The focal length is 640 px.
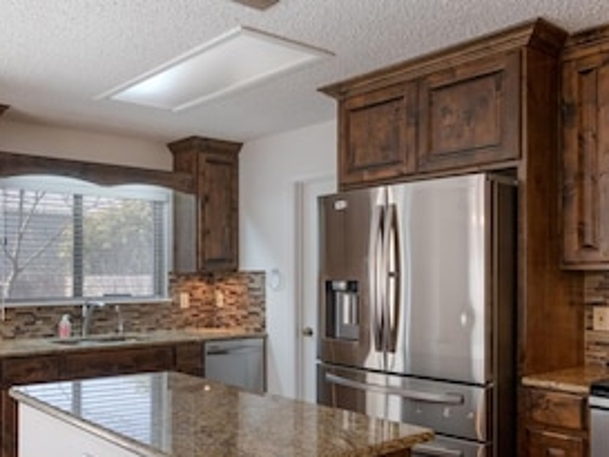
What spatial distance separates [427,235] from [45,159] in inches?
104

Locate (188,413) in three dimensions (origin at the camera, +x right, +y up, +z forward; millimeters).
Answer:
(-373, -595, 1986)

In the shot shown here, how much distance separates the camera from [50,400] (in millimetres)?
2073

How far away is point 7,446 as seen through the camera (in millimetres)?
3447

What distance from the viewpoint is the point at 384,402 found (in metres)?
3.21

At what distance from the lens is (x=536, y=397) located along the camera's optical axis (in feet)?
10.1

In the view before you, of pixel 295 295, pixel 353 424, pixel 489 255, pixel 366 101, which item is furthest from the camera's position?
pixel 295 295

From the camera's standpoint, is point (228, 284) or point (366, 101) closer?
point (366, 101)

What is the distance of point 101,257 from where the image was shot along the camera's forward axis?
473cm

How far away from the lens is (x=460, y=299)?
3070 millimetres

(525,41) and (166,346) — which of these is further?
(166,346)

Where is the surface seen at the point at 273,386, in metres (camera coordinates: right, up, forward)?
(-0.26, -1.24, 4.99)

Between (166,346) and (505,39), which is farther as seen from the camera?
(166,346)

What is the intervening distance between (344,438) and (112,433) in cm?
64

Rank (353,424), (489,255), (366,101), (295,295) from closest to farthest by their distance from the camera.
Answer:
(353,424), (489,255), (366,101), (295,295)

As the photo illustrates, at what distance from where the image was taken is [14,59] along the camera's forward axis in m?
3.08

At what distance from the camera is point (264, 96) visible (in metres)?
4.04

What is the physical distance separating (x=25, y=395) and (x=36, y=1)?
1575mm

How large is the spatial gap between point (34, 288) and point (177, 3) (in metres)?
2.54

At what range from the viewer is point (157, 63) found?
3314 mm

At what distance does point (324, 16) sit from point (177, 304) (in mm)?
2938

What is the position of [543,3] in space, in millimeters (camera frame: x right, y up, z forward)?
(908, 891, 2968)

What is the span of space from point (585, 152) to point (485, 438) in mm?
1380
